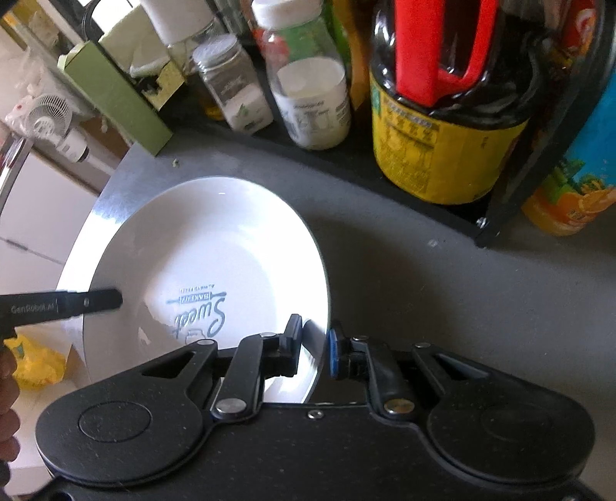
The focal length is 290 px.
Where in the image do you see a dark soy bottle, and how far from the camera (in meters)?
(442,127), 0.119 meters

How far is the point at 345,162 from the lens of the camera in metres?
0.225

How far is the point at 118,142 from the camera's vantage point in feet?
3.205

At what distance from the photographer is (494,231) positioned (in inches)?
6.51

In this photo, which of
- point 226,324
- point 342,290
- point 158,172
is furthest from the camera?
point 158,172

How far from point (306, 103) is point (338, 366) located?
0.171m

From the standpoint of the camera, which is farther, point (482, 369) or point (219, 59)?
point (219, 59)

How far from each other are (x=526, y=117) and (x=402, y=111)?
0.066 meters

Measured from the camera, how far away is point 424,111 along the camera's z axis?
4.62 inches

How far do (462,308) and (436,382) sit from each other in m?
0.139

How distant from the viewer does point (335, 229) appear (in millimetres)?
220

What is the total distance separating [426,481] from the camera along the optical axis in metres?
0.034

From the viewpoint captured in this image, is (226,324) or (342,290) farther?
(342,290)

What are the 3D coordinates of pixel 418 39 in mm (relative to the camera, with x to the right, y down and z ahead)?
(41, -85, 85)

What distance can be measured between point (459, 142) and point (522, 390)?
117 millimetres

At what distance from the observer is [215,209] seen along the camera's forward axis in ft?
0.628

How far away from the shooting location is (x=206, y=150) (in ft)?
0.904

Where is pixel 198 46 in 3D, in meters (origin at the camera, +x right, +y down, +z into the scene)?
(-0.100, -0.176, 0.179)
